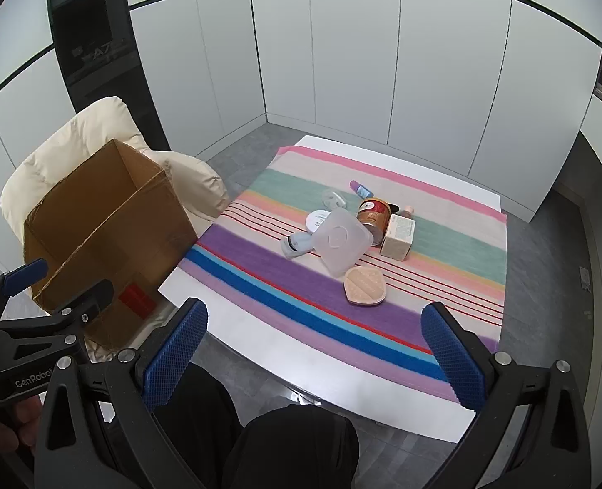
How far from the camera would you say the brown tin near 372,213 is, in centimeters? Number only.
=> 40.2
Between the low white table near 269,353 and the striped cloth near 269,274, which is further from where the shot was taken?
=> striped cloth
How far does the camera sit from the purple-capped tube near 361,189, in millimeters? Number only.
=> 492
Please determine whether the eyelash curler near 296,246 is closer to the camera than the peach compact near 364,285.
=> Nope.
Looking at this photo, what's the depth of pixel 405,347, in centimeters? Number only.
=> 31.9
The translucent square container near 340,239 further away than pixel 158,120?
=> Nope.
